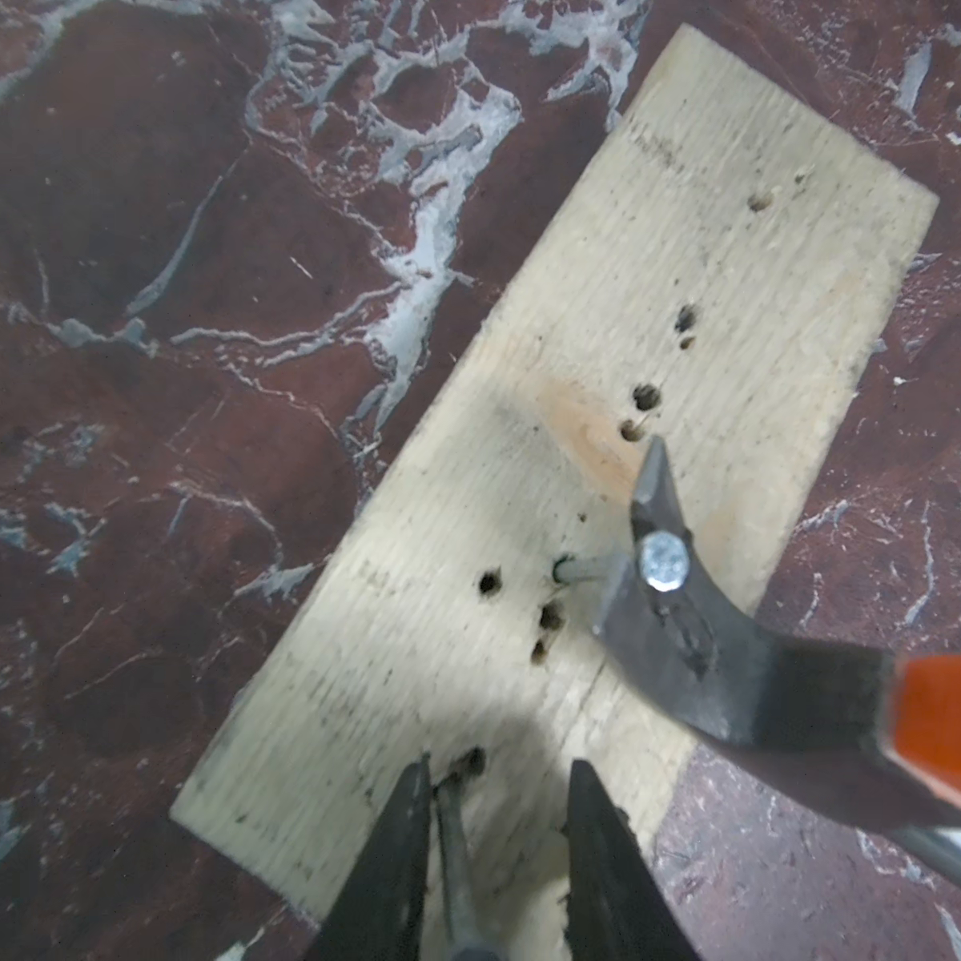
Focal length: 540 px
the wooden board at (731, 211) side relative to gripper (left/right): Right.
the wooden board depth along approach from fingertips: 0.081 metres.
